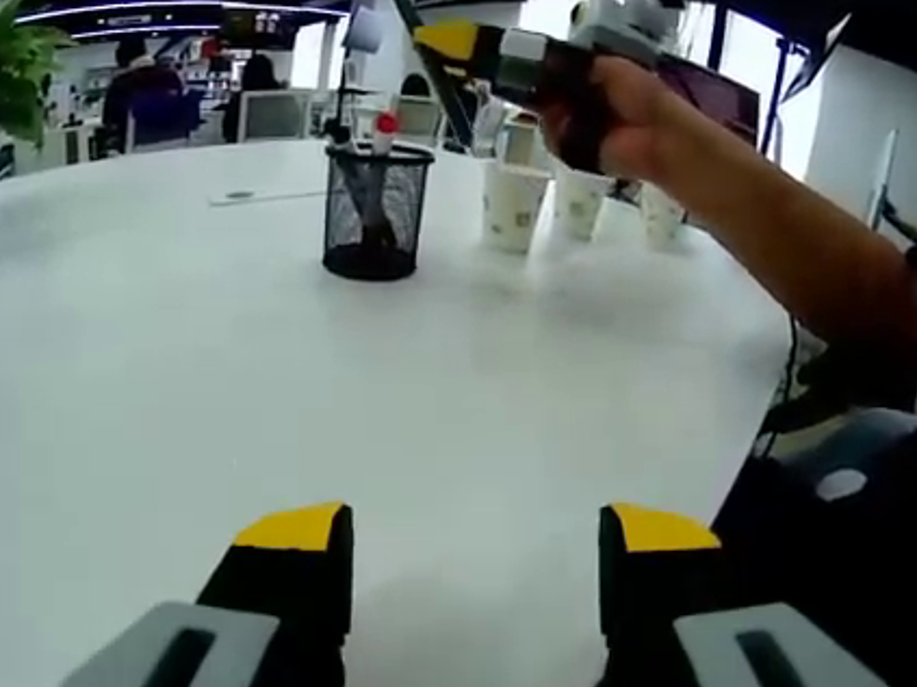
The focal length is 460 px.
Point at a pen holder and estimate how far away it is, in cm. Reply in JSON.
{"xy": [376, 196], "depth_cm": 33.0}
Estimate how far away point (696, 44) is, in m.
3.681
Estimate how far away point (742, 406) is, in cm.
26.4
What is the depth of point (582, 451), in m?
0.212
